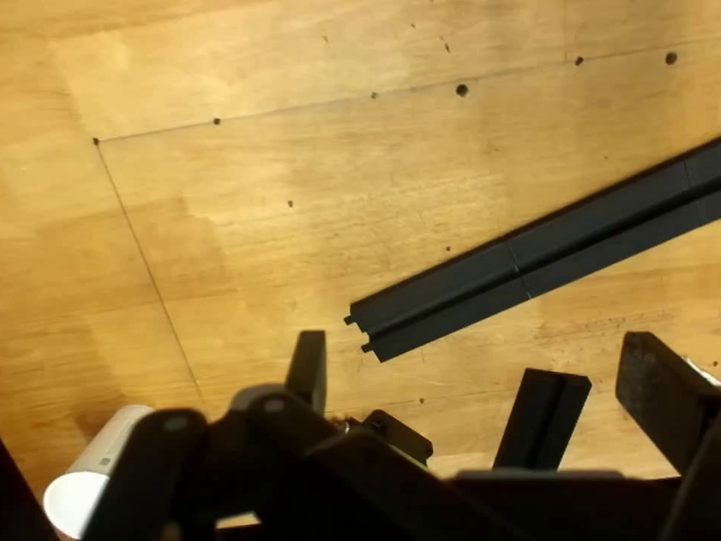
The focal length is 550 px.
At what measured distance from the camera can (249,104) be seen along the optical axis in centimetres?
44.6

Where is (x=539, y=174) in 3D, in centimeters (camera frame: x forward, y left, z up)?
(46.1, -15.1, 8.1)

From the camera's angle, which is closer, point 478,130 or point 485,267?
point 478,130

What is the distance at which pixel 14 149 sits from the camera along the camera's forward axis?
468 mm

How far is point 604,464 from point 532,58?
1.427ft

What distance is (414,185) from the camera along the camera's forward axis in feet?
1.540

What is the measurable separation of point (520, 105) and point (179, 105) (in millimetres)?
274

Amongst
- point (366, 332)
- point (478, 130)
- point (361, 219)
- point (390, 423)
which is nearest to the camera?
point (478, 130)

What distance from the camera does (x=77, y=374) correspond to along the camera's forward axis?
1.861 ft

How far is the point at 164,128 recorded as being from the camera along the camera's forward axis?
0.457m

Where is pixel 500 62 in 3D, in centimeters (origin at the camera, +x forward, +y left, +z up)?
(42.4, -10.8, 16.0)

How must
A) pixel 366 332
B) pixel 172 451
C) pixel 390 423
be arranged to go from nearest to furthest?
pixel 172 451 → pixel 366 332 → pixel 390 423

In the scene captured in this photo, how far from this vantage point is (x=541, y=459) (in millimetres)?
579

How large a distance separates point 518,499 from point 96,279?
0.509m

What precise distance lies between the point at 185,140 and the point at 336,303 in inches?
7.70

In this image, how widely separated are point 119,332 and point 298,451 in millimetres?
499

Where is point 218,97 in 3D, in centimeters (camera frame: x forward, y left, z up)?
(44.5, 11.4, 13.9)

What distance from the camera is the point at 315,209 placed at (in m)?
0.482

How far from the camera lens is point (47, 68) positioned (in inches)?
17.31

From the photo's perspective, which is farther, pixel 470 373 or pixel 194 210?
pixel 470 373

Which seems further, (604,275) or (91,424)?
(91,424)

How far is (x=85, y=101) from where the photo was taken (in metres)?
0.450

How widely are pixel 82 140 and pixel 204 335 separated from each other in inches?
8.04
